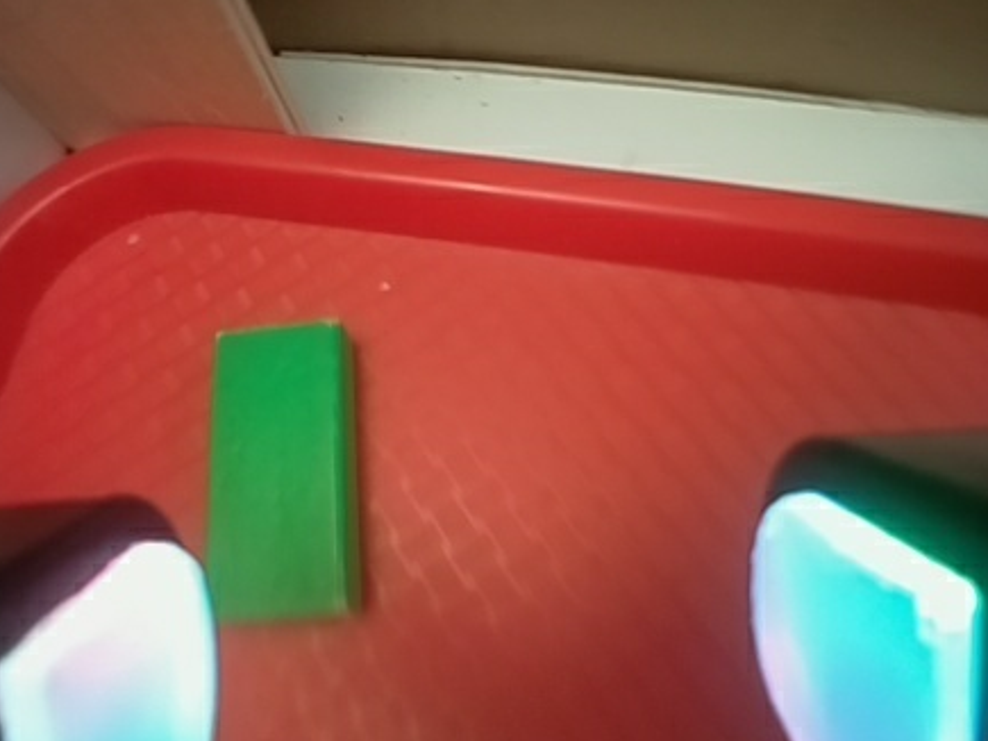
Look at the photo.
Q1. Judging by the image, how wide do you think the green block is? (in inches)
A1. 1.3

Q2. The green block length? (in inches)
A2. 2.5

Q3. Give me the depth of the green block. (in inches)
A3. 6.3

